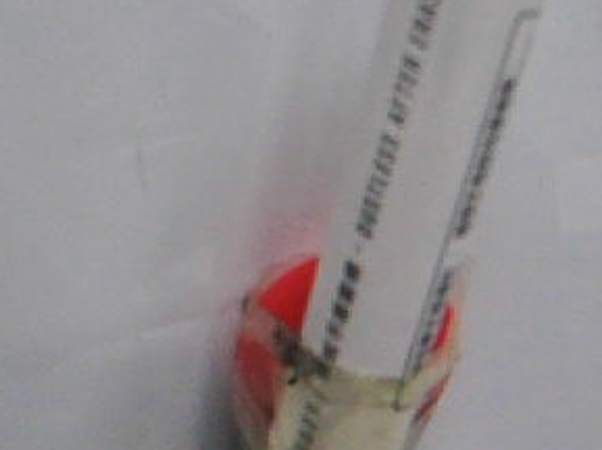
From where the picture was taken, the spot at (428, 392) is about thirteen centimetres away.
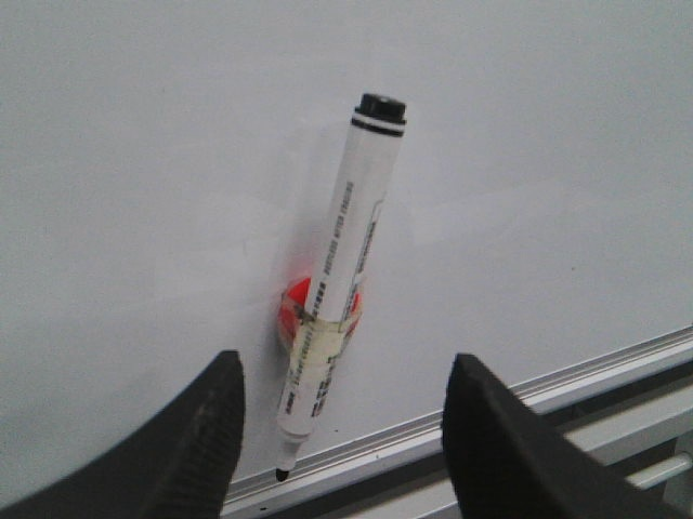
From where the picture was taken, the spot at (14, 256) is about fifteen centimetres away.
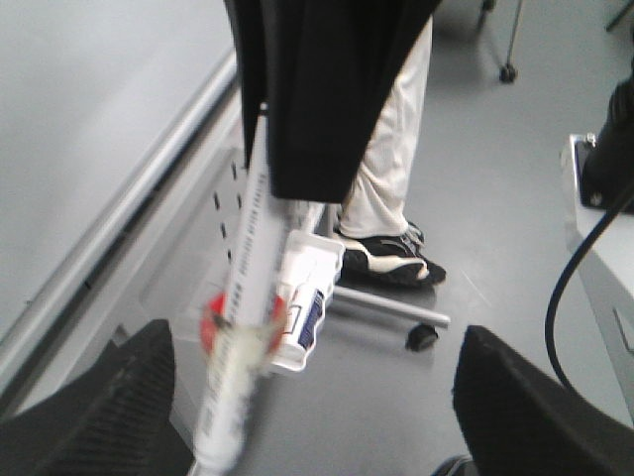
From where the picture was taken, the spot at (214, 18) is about thirty-five centimetres away.
